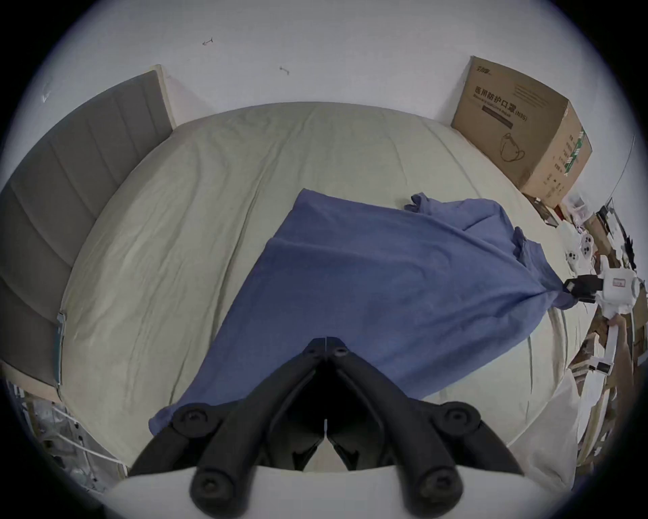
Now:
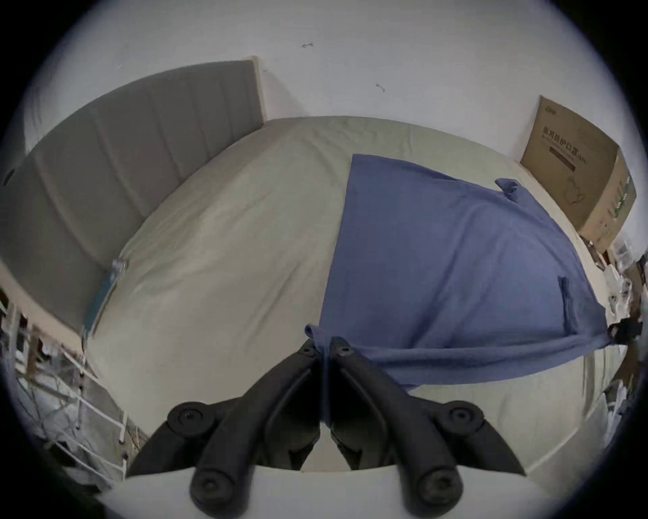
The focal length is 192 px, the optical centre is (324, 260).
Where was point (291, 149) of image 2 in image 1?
[178, 163]
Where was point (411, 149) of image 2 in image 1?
[301, 132]
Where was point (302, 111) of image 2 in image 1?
[208, 110]
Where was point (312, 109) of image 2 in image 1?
[217, 106]
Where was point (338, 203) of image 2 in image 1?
[195, 223]
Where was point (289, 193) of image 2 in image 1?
[161, 219]
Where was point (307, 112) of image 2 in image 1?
[213, 110]
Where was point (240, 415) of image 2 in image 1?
on the gripper
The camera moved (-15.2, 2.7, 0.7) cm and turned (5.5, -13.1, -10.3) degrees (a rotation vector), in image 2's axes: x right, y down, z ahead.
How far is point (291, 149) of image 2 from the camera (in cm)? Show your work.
In image 1: (178, 163)
Lens distortion: too large to triangulate
Estimated depth ≈ 45.9 cm
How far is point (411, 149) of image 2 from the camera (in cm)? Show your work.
In image 1: (301, 132)
Lens distortion: too large to triangulate
Estimated depth ≈ 46.5 cm
